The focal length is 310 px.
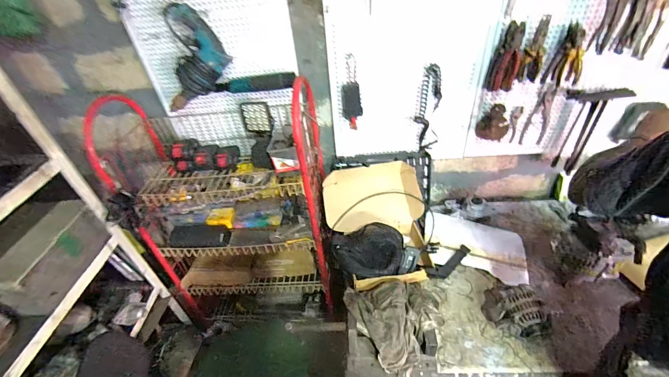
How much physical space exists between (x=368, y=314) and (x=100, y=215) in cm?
93.2

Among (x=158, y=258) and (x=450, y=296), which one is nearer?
(x=450, y=296)

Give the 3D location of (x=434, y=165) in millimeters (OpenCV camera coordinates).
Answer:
(420, -96, 1324)

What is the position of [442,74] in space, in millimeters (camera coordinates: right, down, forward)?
(368, -388, 1070)

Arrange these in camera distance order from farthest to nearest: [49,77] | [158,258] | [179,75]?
[158,258] > [49,77] > [179,75]

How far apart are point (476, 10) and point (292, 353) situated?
1457 millimetres

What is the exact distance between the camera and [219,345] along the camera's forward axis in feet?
4.778

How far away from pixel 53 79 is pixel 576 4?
1.712 m

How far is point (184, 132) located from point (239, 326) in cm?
93.0

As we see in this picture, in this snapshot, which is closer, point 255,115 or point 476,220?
point 255,115

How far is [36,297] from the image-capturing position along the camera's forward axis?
2.809 feet

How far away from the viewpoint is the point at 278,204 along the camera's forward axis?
4.165 ft

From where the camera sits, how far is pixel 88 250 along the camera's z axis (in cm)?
100.1

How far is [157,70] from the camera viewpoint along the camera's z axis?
106.0 centimetres

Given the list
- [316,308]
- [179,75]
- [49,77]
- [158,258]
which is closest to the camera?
[179,75]

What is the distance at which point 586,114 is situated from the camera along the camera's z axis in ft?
3.542

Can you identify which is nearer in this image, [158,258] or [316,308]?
[158,258]

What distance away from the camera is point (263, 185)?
1.145 m

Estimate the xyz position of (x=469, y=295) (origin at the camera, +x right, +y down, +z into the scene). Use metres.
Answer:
(0.464, 0.368, 1.079)

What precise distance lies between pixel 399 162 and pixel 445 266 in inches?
16.86

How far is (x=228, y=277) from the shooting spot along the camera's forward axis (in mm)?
1479

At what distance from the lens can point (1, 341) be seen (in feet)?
2.552

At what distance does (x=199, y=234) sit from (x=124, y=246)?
26.3 cm
